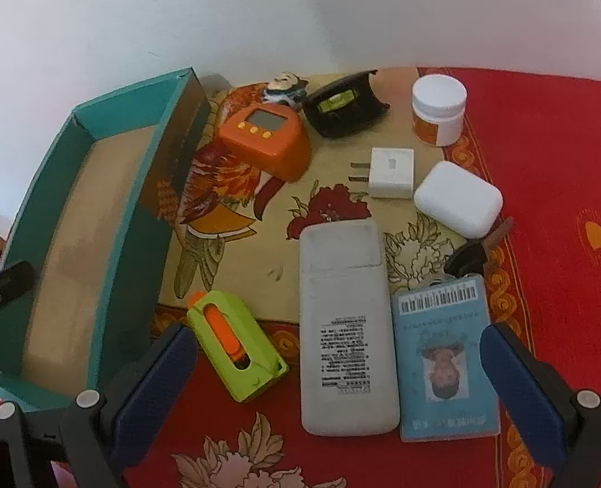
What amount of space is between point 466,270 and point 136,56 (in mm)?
374

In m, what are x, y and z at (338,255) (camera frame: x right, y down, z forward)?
(0.023, 0.007, 0.211)

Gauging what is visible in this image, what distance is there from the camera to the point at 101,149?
354 millimetres

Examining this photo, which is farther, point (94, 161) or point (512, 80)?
point (94, 161)

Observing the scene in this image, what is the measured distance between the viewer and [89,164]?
13.76 inches

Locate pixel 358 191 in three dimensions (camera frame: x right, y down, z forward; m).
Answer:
(0.042, -0.038, 0.245)

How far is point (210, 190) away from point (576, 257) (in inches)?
11.21

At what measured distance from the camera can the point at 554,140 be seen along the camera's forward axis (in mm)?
220

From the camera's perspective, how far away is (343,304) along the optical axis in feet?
0.644

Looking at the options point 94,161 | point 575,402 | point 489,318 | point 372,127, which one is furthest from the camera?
point 94,161

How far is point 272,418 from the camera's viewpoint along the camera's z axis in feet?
0.631

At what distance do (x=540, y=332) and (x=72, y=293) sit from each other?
14.78 inches

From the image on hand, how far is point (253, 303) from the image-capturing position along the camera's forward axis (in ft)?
0.748

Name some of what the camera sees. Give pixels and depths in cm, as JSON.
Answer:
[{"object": "blue ID card", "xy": [446, 360], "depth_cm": 16.6}, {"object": "small figurine", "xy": [286, 89], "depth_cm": 25.5}, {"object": "white remote", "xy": [347, 326], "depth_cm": 19.0}, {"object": "white plug", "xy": [391, 172], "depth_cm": 22.5}, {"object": "black key", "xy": [469, 258], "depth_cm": 18.9}, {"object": "white earbud case", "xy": [457, 199], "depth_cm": 20.5}]

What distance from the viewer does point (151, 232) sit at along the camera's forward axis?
0.243 meters

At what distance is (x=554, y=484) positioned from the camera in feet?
0.127

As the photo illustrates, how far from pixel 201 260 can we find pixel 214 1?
227 mm

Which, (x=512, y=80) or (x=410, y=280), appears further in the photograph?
(x=512, y=80)
